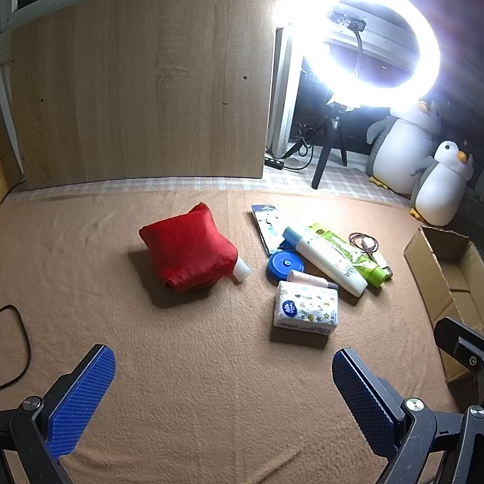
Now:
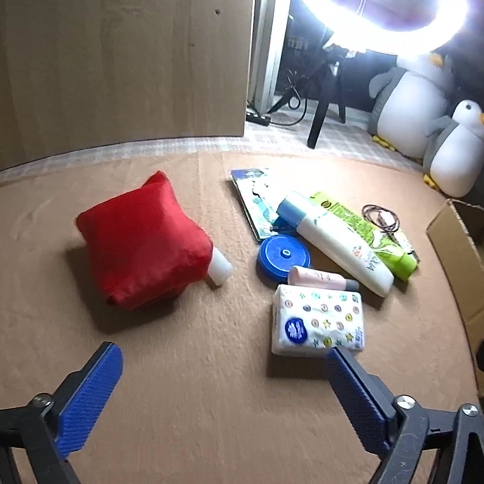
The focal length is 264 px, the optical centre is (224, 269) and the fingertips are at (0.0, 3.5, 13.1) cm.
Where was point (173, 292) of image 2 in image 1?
[210, 282]
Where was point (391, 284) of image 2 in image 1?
[364, 288]
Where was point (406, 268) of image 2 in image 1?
[378, 277]
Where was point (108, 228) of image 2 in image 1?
[167, 238]
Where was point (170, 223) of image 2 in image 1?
[211, 237]
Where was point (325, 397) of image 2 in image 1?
[310, 359]
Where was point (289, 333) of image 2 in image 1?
[285, 309]
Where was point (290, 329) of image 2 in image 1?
[285, 307]
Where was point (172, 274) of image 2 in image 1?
[211, 269]
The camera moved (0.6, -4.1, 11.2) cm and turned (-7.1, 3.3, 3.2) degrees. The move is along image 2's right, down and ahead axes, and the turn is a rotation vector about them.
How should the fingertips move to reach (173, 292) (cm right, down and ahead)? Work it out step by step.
In image 1: (210, 282)
Lens distortion: small
With the camera's turn undone = (210, 282) rotated by (7.1, -3.3, -3.2) degrees = (194, 250)
Shift in y = 250 − 292 = -42 px
Pixels from centre = 250 − 269 = -19 px
Depth = (focal length × move down − pixels from centre × move ahead) ÷ shift = (264 × (-4.1) − (-19) × 11.2) ÷ (-42) = (-1082.4 − (-212.8)) ÷ (-42) = -869.6 ÷ (-42) = 20.7 cm
Right of the camera = (x − centre x) × depth ÷ focal length = (173 − 224) × 20.7 ÷ 264 = -4.0 cm
Down from the camera = (y − centre y) × depth ÷ focal length = (292 − 269) × 20.7 ÷ 264 = 1.8 cm
From the fingertips = (right, down, depth) − fingertips = (-4.0, 1.8, 20.7) − (0.0, 3.5, 13.1) = (-4.0, -1.7, 7.6) cm
Would the fingertips close on that exact spot? no
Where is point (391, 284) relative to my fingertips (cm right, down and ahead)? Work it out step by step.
In image 1: (364, 288)
Lens distortion: too large to triangulate
Depth by eye ≈ 23.4 cm
Right of the camera ≈ 17.3 cm
Down from the camera ≈ 1.5 cm
From the fingertips = (right, down, depth) − fingertips = (17.3, 1.5, 23.4) − (0.0, 3.5, 13.1) = (17.3, -2.0, 10.3) cm
Would the fingertips close on that exact spot? no
